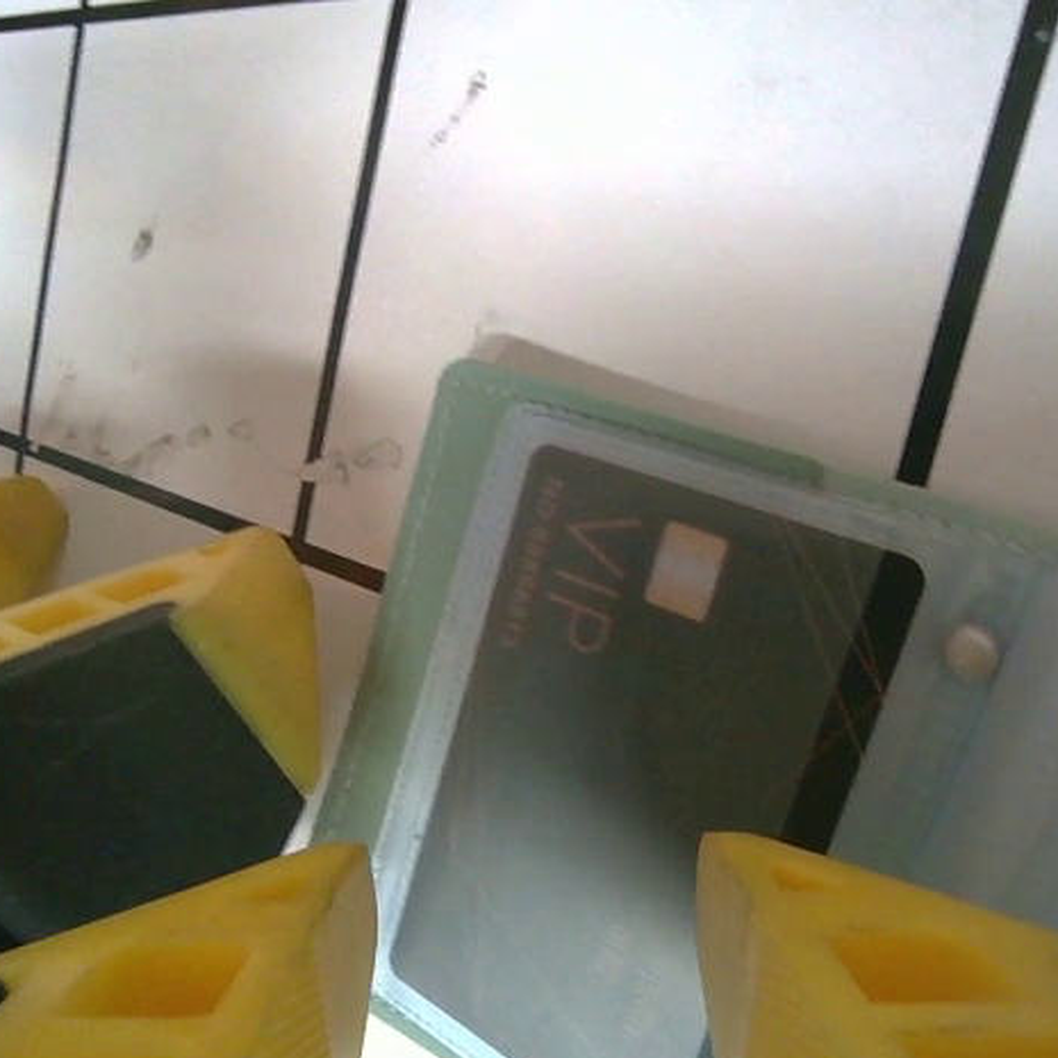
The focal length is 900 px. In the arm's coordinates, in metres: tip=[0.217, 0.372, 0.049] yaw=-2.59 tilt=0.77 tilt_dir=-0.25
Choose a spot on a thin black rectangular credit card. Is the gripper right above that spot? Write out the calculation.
Thin black rectangular credit card: pixel (688, 654)
Where the gripper would land: (666, 824)
Offset right in the image ≈ 0.005 m
Offset up in the image ≈ 0.023 m
Image right, in the arm's axes = (cos(yaw), sin(yaw)) = (cos(-2.59), sin(-2.59)) = (-0.852, -0.524)
Image up, in the arm's axes = (-sin(yaw), cos(yaw)) = (0.524, -0.852)
Move = offset right * image right + offset up * image up = 0.005 * (-0.852, -0.524) + 0.023 * (0.524, -0.852) = (0.008, -0.022) m
Target = tip + move = (0.217, 0.372) + (0.008, -0.022) = (0.225, 0.350) m
Length of the move = sqrt(0.008^2 + (-0.022)^2) = 0.023 m
Lined up (within 0.02 m)? 0.023 >= 0.02, so no
